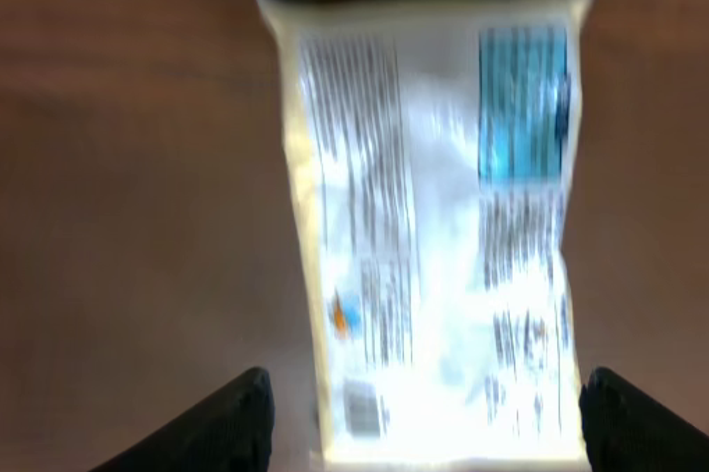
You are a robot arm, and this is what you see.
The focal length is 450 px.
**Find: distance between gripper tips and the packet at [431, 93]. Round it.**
11 cm

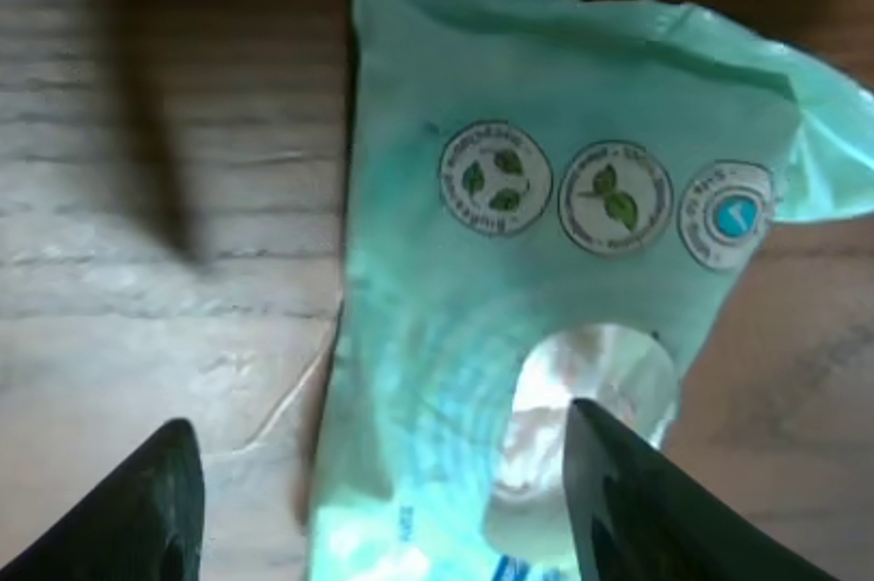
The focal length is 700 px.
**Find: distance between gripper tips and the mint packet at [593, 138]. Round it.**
6 cm

